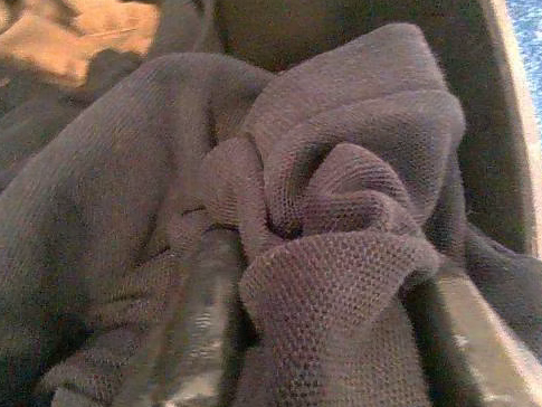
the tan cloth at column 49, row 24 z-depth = 0.206m
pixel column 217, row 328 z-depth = 0.063m
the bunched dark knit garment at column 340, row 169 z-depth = 0.081m
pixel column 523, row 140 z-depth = 0.113m
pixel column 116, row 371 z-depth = 0.086m
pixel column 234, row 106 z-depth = 0.114m
